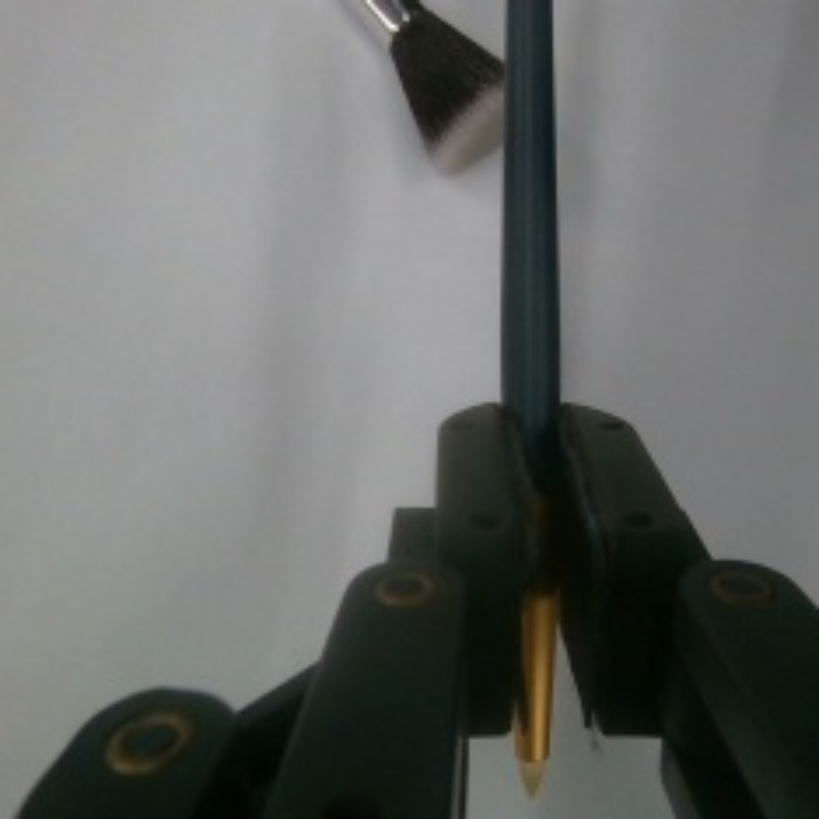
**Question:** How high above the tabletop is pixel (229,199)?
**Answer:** 0.0 cm

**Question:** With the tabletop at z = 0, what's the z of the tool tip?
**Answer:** 5.1 cm

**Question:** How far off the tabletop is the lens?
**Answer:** 16.2 cm

